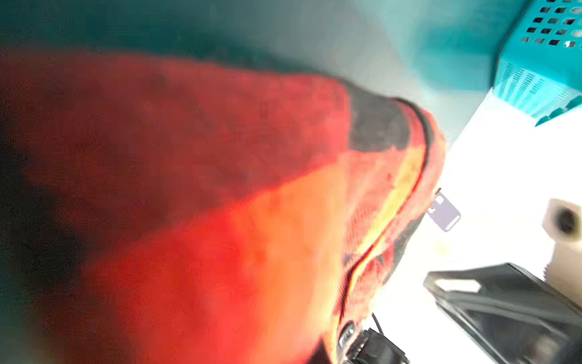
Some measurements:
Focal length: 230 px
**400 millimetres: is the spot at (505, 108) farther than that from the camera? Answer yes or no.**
yes

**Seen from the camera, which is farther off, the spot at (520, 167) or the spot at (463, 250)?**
spot at (463, 250)

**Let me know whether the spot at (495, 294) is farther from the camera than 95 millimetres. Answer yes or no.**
yes

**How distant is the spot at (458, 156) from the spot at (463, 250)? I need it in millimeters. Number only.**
222

